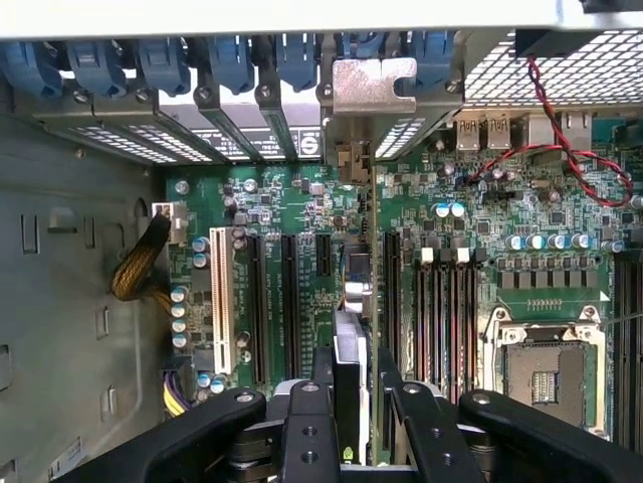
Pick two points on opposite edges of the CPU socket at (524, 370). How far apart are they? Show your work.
Real size ≈ 7.8 cm
Opposite edges: (481, 370), (605, 370)
Apparent size = 605 - 481 = 124 px
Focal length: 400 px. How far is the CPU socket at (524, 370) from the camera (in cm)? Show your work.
Depth = focal length × real size / apparent size = 400 × 7.8 / 124 = 25.2 cm
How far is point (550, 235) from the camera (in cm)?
24.0
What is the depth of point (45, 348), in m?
0.145
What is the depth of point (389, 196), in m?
0.240
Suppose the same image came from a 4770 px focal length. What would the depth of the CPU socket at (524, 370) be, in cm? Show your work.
Depth = focal length × real size / apparent size = 4770 × 7.8 / 124 = 300.0 cm
